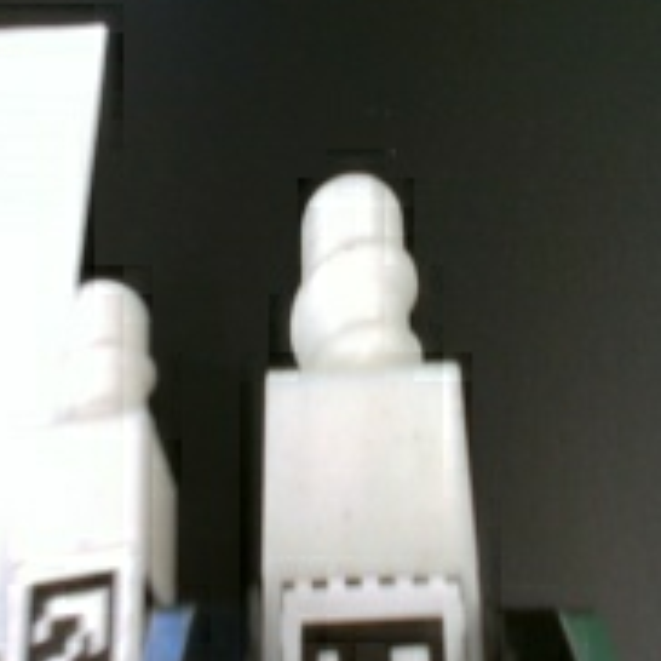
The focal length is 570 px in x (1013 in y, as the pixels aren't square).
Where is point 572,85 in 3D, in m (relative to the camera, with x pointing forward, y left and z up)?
(0.205, -0.086, 0.049)

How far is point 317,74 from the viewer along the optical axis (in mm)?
207

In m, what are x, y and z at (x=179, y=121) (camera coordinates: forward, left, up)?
(0.200, 0.052, 0.041)

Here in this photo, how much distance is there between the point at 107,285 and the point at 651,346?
158 millimetres

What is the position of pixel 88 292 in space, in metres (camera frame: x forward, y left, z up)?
(0.151, 0.063, 0.006)

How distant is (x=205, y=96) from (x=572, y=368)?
0.432 feet

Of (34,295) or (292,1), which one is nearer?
(34,295)

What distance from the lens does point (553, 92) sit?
0.204 m

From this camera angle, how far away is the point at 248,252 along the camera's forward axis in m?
0.184

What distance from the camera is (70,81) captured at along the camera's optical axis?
0.205 m

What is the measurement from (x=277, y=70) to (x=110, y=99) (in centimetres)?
5.9

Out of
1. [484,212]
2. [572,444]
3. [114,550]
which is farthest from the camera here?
[484,212]

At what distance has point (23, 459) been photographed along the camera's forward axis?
0.131 meters

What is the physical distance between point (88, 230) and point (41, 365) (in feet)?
0.094

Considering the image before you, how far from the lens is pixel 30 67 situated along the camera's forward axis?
0.208 metres

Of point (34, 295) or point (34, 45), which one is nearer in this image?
point (34, 295)

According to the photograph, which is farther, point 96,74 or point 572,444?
point 96,74

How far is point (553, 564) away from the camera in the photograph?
15.5cm

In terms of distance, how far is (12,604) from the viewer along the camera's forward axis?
0.121 m

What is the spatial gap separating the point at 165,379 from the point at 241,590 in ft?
0.144

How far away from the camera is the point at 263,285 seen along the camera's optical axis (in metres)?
0.180

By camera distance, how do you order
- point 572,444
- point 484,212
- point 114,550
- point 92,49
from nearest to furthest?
point 114,550 < point 572,444 < point 484,212 < point 92,49

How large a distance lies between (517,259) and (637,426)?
0.145ft
